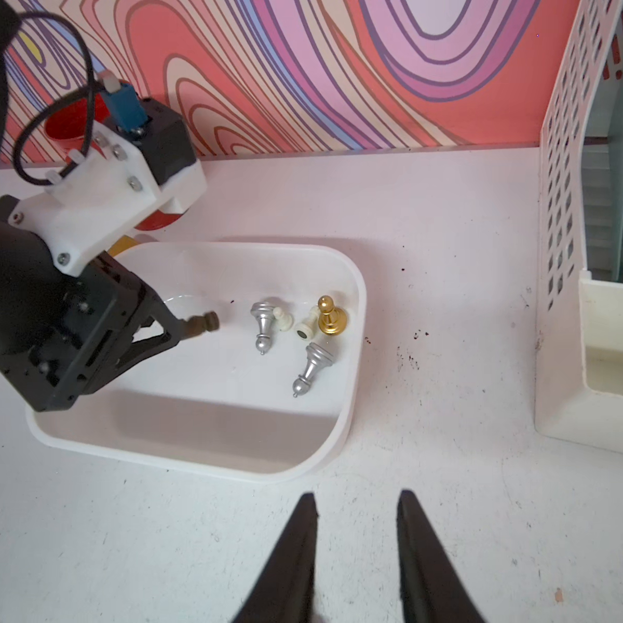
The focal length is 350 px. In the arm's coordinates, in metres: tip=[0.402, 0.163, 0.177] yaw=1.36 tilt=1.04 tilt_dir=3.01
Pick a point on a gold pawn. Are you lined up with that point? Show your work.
Gold pawn: at (332, 321)
Where the gripper would land, going straight down: (394, 533)
Gap right in the picture ≈ -0.048 m
Gap up in the picture ≈ 0.150 m
Picture right, in the arm's axes = (cos(yaw), sin(yaw)) = (cos(1.36), sin(1.36)) = (0.209, 0.978)
Picture up, in the arm's axes = (-sin(yaw), cos(yaw)) = (-0.978, 0.209)
Move = gap right × picture right + gap up × picture up = -0.048 × (0.209, 0.978) + 0.150 × (-0.978, 0.209) = (-0.157, -0.016) m
Goal = tip + move = (0.402, 0.163) + (-0.157, -0.016) = (0.245, 0.147) m
Length of the move = √((-0.157)² + (-0.016)²) = 0.158 m
Lined up (within 0.02 m)? 0.158 ≥ 0.02, so no
